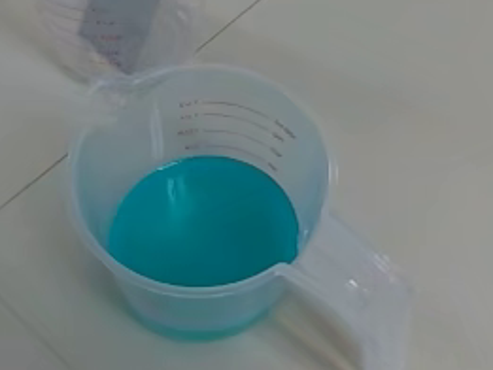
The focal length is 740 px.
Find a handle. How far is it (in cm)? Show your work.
Position in the image: (352, 284)
Edges: (334, 325), (400, 275)
Size in pixels = sqrt((400 - 334)^2 + (325 - 275)^2) = 83 px
True size ≈ 3.0 cm
Distance from the camera = focal length * true size / size in pixels = 740 * 3.0 / 83 = 26.7 cm
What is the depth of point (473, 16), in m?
0.431
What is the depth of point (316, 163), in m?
0.283
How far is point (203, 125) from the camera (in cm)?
30.8
